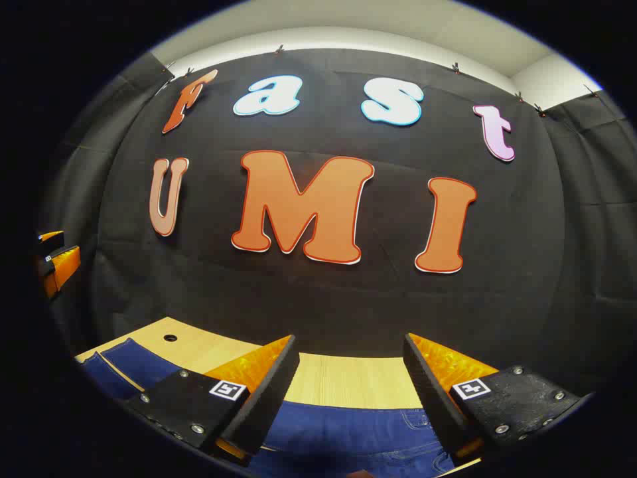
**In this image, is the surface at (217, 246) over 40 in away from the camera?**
no

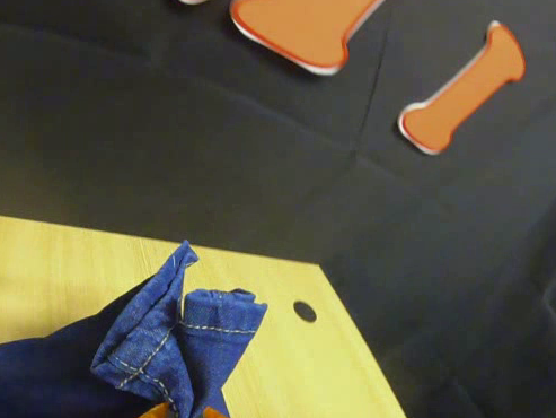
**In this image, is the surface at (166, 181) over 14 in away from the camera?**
yes

